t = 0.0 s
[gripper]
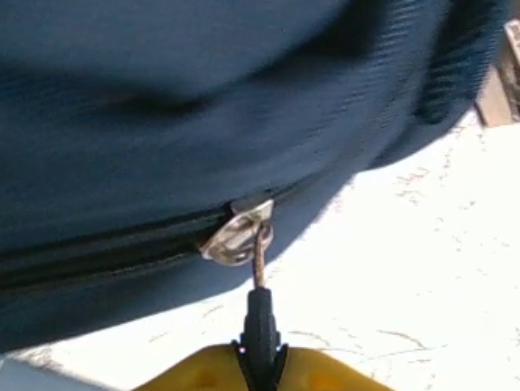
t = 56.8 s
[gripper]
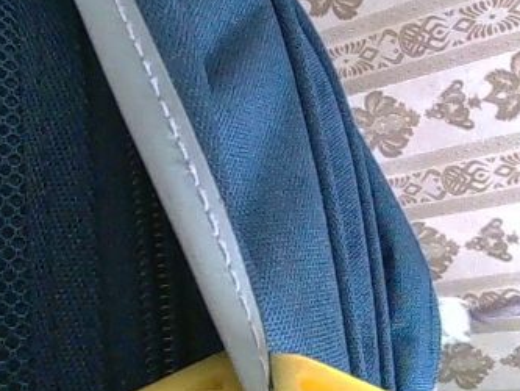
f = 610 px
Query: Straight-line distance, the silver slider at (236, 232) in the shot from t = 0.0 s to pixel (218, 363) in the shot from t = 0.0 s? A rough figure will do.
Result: Straight line: 3 cm.
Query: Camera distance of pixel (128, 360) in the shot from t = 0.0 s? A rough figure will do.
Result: The depth is 19 cm.
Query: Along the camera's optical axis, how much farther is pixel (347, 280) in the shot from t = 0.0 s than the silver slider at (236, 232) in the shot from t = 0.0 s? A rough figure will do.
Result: 12 cm farther.
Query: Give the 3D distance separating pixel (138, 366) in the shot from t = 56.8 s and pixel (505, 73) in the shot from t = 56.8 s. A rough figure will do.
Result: Roughly 51 cm.
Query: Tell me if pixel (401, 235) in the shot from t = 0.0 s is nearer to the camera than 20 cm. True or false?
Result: False.
